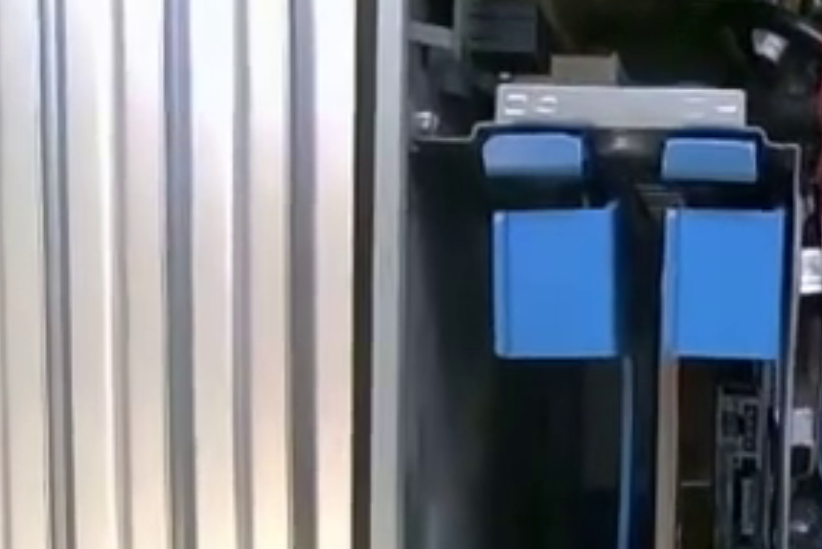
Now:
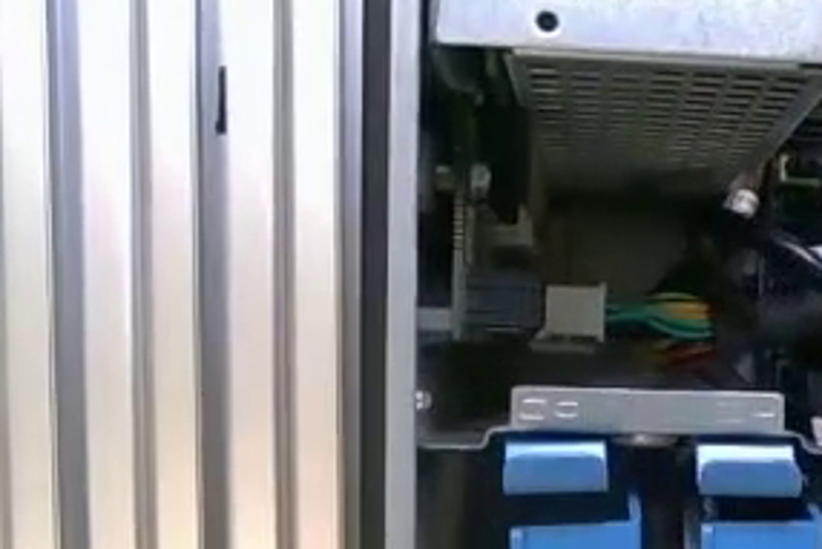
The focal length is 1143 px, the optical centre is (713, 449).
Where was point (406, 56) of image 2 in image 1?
out of view
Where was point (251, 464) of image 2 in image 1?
[330, 287]
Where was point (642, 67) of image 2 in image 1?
out of view
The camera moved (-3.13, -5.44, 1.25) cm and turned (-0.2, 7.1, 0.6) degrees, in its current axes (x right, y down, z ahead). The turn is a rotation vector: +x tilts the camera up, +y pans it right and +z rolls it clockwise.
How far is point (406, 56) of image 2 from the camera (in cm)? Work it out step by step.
In image 1: out of view, so can't triangulate
Depth by eye ≈ 16.1 cm
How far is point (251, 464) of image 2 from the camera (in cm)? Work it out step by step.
In image 1: (330, 287)
Lens distortion: small
With the camera's turn undone = (330, 287) rotated by (0.2, -7.1, -0.6) degrees = (163, 279)
Shift in y = 279 - 464 = -185 px
Pixels from centre = 279 - 449 = -170 px
Depth = (focal length * move down - pixels from centre * move ahead) / shift = (1143 * (-5.44) - (-170) * 1.25) / (-185) = (-6217.92 - (-212.5)) / (-185) = -6005.42 / (-185) = 32.5 cm
